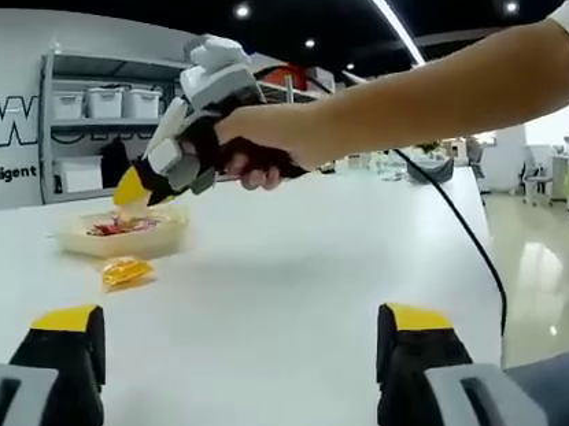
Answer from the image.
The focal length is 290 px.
Depth order question: does the table at pixel (248, 293) come after point (413, 319) going away from the camera?
yes
Which is at less depth: point (191, 176) or point (439, 173)?
point (191, 176)
Point (96, 130) — depth? I need it in meters. A rough figure will do. Just the number.
2.16
Guess how far point (192, 295) is from the lens. I need it in meters. A rough figure will do. Just the number.
0.23
Estimate the distance from the camera to point (52, 197). I need it in meters. A rough figure will do. Just the number.
1.59
From this vantage point, how far off is point (231, 6)? I need it in meters. A rough figure will do. Just the number.
2.90
